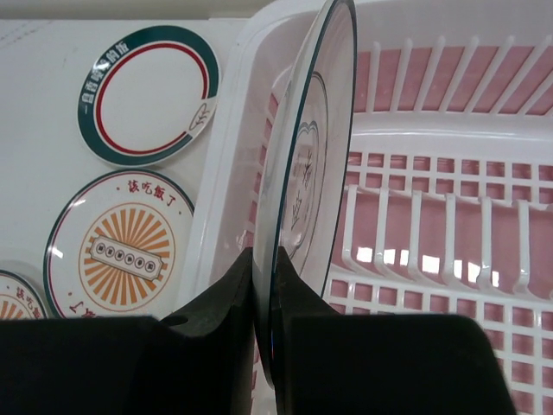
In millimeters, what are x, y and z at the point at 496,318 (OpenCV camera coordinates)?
(168, 84, 260)

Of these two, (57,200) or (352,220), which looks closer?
(352,220)

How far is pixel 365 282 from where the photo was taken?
0.931 feet

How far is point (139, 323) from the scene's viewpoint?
0.110ft

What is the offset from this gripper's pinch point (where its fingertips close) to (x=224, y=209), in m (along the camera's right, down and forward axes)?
(-0.024, -0.019, 0.034)

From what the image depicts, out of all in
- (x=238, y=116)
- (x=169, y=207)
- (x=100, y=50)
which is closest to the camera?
(x=238, y=116)

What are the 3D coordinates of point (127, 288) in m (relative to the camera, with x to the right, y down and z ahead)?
(-0.150, 0.078, 0.338)

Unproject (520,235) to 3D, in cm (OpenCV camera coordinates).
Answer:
(19.3, 2.1, 26.9)

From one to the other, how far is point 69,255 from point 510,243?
0.416 metres

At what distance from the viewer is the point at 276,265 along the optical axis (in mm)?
115

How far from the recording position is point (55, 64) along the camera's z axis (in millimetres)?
440

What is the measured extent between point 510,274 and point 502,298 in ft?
0.066

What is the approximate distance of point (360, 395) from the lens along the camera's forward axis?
0.029m

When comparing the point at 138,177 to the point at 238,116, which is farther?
the point at 138,177

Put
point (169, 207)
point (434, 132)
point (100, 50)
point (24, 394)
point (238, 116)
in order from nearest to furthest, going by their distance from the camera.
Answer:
point (24, 394)
point (238, 116)
point (434, 132)
point (169, 207)
point (100, 50)

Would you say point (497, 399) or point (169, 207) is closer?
point (497, 399)

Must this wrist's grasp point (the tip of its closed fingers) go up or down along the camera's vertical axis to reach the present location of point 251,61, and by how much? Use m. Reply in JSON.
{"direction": "up", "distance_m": 0.106}

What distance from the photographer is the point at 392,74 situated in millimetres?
253

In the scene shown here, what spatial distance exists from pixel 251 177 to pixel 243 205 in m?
0.018

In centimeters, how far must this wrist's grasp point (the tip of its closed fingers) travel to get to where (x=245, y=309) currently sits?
6.7

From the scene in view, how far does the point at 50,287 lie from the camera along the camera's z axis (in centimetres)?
34.4

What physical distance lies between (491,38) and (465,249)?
0.508ft

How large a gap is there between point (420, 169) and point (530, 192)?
0.088m

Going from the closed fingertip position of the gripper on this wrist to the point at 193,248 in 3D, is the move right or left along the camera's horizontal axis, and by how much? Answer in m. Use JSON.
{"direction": "left", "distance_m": 0.040}

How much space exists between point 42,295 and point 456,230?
1.329 ft

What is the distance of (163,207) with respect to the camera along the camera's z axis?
0.349 m

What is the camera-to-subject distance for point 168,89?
1.268ft
